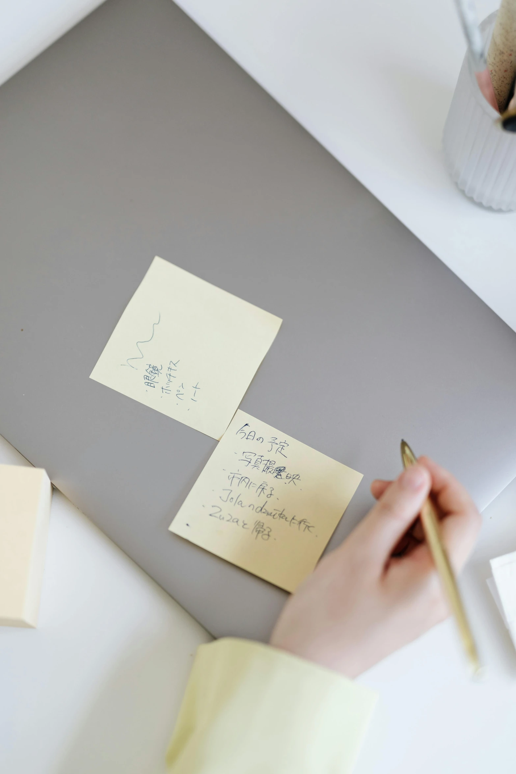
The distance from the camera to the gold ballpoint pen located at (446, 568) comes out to 38 centimeters.
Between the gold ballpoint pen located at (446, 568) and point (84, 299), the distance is 29 centimeters.
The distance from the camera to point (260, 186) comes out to 52 centimeters.
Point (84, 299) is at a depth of 51 centimeters.
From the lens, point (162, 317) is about 50 centimeters away.
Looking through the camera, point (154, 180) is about 52 centimeters away.
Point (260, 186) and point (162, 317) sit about 12 centimeters from each other.
